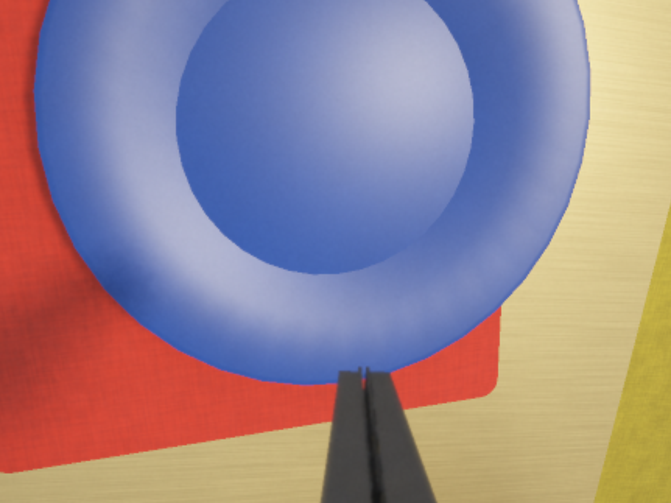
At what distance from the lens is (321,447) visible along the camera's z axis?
29.2cm

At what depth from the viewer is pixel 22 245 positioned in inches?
8.78

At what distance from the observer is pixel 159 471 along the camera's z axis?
0.890 ft

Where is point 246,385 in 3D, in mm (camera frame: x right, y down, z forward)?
(-48, 71, 269)

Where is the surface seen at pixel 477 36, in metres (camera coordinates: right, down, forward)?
(0.067, -0.102, 0.241)

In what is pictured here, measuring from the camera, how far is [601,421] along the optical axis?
0.337 metres

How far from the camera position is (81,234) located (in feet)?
0.690

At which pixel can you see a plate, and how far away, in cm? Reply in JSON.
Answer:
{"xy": [312, 106], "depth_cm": 23.4}

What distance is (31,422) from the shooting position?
0.246m

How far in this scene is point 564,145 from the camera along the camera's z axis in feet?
0.839

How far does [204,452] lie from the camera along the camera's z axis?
0.902 ft
